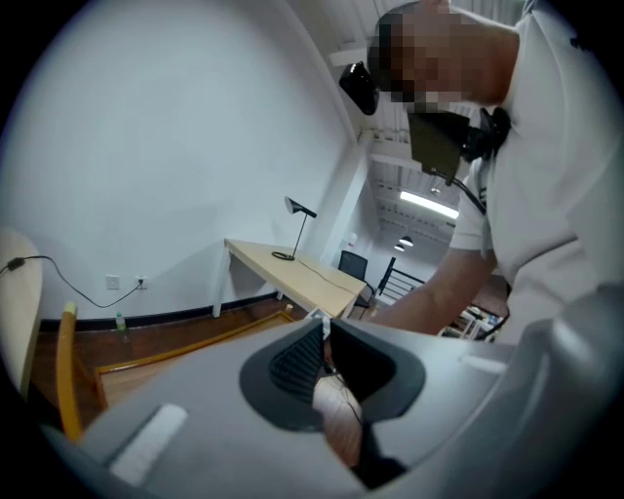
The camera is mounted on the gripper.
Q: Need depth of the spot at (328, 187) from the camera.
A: approx. 74.9 in
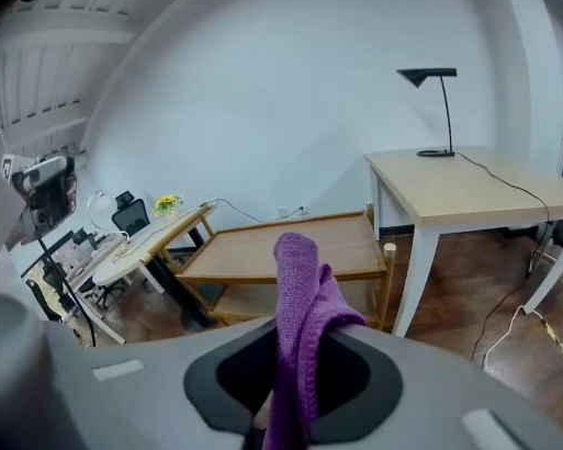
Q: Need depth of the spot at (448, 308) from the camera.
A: approx. 22.4 in
